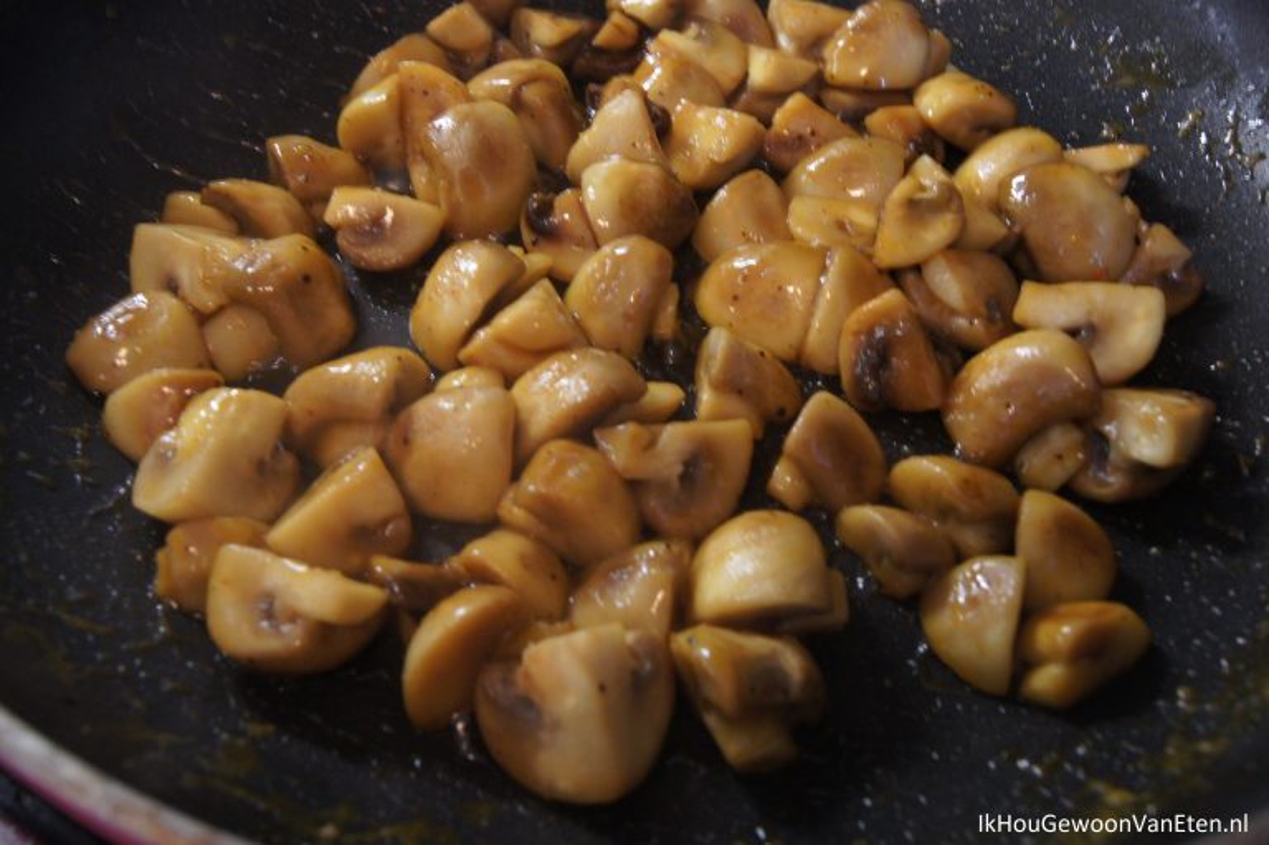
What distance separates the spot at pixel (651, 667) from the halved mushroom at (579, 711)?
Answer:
1.6 cm
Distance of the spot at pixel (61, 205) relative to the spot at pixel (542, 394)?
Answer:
11.6 cm
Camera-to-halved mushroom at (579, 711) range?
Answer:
31.3 cm
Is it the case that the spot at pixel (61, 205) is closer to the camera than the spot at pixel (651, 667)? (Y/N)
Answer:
N
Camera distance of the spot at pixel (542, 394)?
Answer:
36.0 cm
